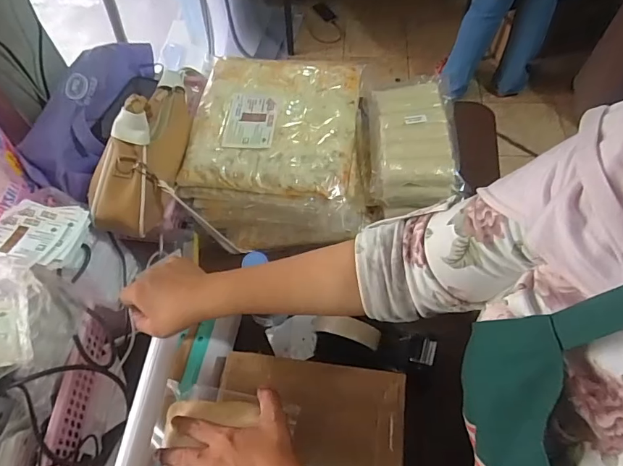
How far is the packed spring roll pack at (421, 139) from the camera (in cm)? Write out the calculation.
Edge pixels: (414, 80), (413, 210)
Real span ≈ 20.5 cm
Apparent span = √((414 − 413)² + (210 − 80)²) = 130 px
Focal length ≈ 440 px
Distance = focal length × real span / apparent span = 440 × 20.5 / 130 = 69.4 cm
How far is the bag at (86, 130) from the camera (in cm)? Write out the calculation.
Edge pixels: (131, 43), (42, 186)
Real span ≈ 26.9 cm
Apparent span = √((131 − 42)² + (186 − 43)²) = 168 px
Distance = focal length × real span / apparent span = 440 × 26.9 / 168 = 70.5 cm
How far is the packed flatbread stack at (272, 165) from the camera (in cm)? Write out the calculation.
Edge pixels: (270, 60), (270, 248)
Real span ≈ 30.5 cm
Apparent span = 248 − 60 = 188 px
Distance = focal length × real span / apparent span = 440 × 30.5 / 188 = 71.4 cm
